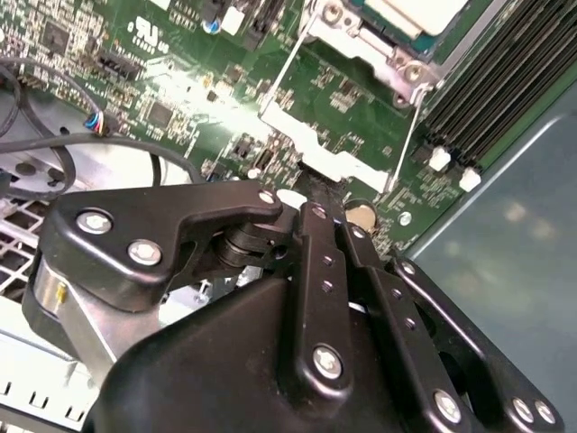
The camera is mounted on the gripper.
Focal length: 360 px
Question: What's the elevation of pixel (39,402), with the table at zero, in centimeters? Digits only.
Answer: 6.7

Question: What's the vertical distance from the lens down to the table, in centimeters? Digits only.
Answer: 16.0

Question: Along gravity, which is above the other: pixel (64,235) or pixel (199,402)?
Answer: pixel (199,402)

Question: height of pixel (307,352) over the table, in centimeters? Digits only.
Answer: 12.3

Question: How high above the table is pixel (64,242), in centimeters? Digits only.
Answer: 11.0

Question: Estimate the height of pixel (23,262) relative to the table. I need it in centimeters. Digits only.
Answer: 3.0

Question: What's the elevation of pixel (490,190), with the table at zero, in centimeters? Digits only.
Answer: 0.0

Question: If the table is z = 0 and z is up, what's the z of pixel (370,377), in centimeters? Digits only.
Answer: 11.8

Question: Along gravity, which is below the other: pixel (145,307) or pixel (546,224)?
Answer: pixel (546,224)

